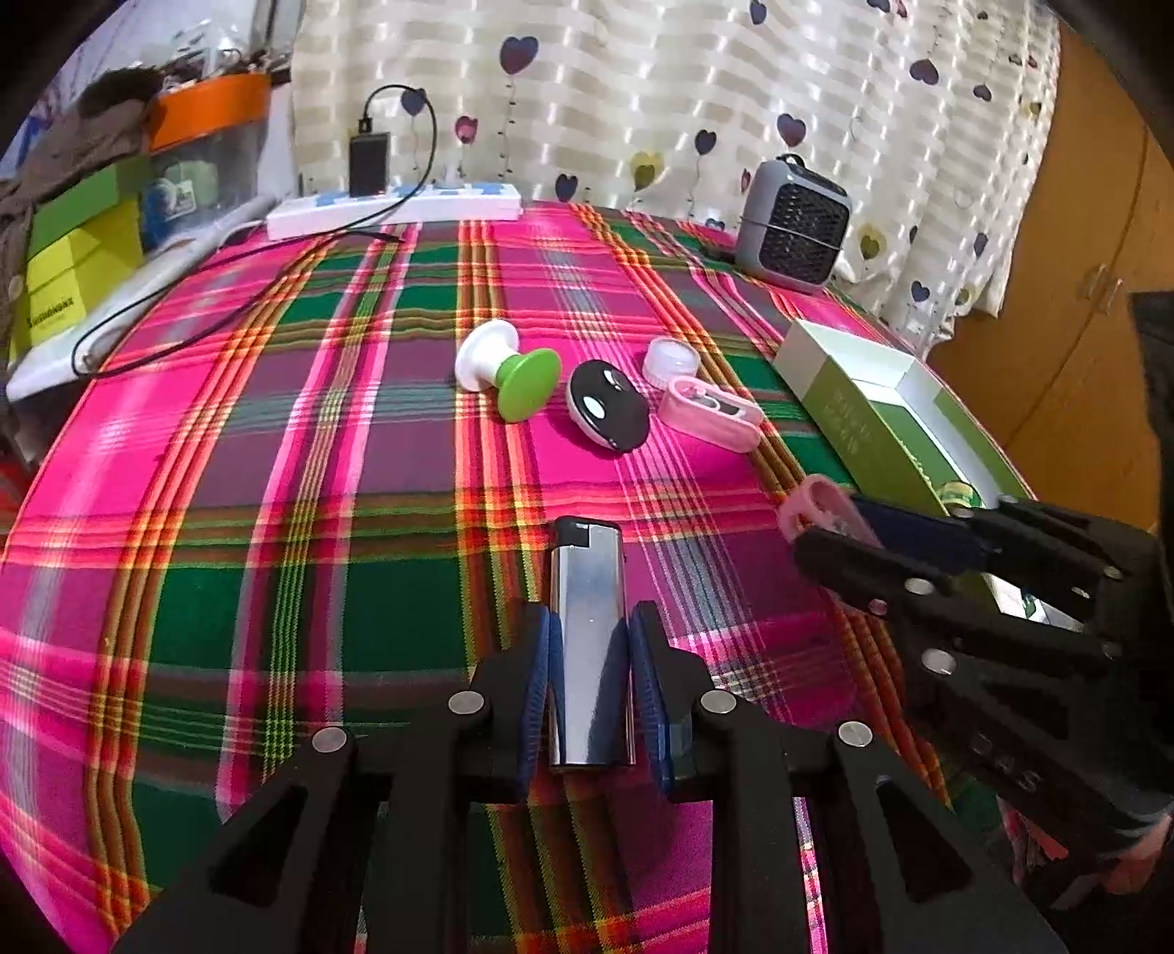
### right or left: where does the silver lighter have to go to get to the grey mini heater?
[A] left [B] right
[B]

### In the picture, does the path from the silver lighter to the grey mini heater go down or up?
[A] up [B] down
[A]

### Does moving the grey mini heater to where the small white cap seen at column 666, row 359 is mean moving it farther from the camera or closer to the camera?
[A] closer [B] farther
[A]

